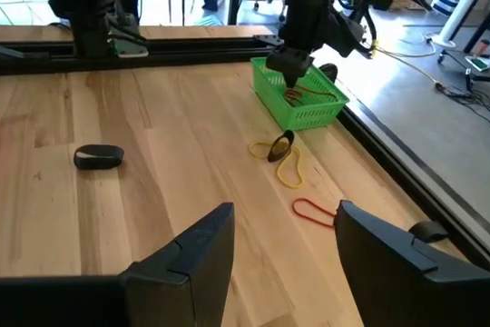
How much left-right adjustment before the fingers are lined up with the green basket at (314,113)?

71 millimetres right

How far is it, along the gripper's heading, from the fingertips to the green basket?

353 millimetres

